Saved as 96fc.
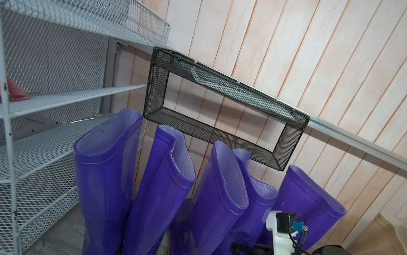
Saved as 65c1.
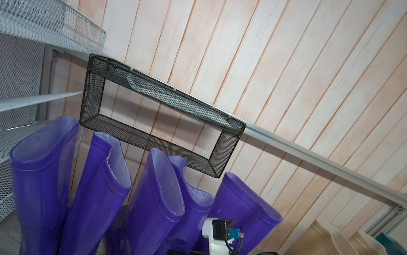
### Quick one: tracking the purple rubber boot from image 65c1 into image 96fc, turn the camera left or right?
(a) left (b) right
(b) right

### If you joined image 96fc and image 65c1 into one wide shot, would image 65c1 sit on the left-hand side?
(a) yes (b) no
(b) no

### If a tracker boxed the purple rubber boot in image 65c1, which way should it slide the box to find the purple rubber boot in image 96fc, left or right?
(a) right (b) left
(a) right

